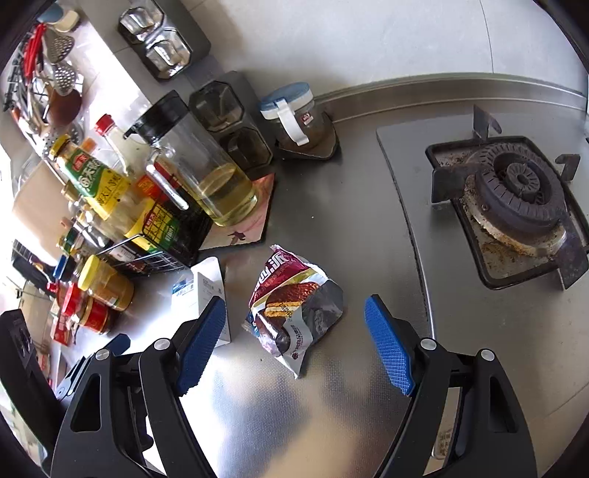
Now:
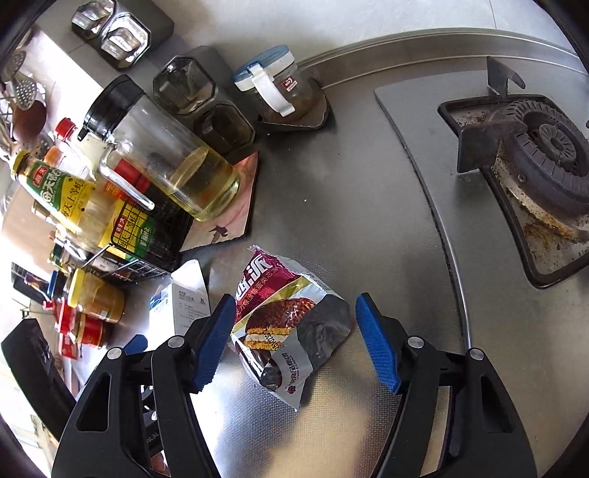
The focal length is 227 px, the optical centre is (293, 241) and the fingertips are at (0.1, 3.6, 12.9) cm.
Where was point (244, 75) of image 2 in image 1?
[270, 106]
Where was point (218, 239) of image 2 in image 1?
[236, 242]
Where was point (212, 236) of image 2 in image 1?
[231, 240]
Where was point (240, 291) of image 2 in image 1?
[263, 276]
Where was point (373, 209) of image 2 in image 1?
[365, 227]
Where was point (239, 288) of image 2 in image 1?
[262, 274]
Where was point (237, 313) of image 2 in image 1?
[259, 292]
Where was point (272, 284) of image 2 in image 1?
[288, 272]
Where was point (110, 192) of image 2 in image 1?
[141, 189]
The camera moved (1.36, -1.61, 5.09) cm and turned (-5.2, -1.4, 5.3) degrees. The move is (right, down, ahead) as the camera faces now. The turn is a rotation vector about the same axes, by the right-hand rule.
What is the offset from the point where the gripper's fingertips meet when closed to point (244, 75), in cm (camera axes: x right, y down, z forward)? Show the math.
Same point in image 1: (270, 106)
Lens distortion: too large to triangulate
Estimated depth ≈ 21.0 cm
Right of the camera ≈ -5.9 cm
Down from the camera ≈ -19.6 cm
From the fingertips = (right, down, depth) − fingertips = (-5.9, -19.6, 21.0) − (0.1, 3.6, 12.9) = (-6.0, -23.2, 8.1) cm
If I closed now, would that point be between the fingertips? no
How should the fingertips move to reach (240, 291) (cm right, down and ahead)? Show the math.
Same point in image 1: (263, 276)
Lens distortion: small
With the camera's turn undone = (263, 276) rotated by (5.2, 1.4, -5.3) degrees = (271, 257)
Shift in y = 257 − 291 = -34 px
Pixels from centre = 257 − 241 = 16 px
Depth = (focal length × move down − pixels from centre × move ahead) ÷ shift = (227 × (-1.61) − 16 × 5.09) ÷ (-34) = (-365.47 − 81.44) ÷ (-34) = -446.91 ÷ (-34) = 13.1 cm
Right of the camera ≈ -3.2 cm
Down from the camera ≈ 3.0 cm
From the fingertips = (right, down, depth) − fingertips = (-3.2, 3.0, 13.1) − (0.1, 3.6, 12.9) = (-3.3, -0.6, 0.2) cm
If I closed now, would that point be between the fingertips? maybe
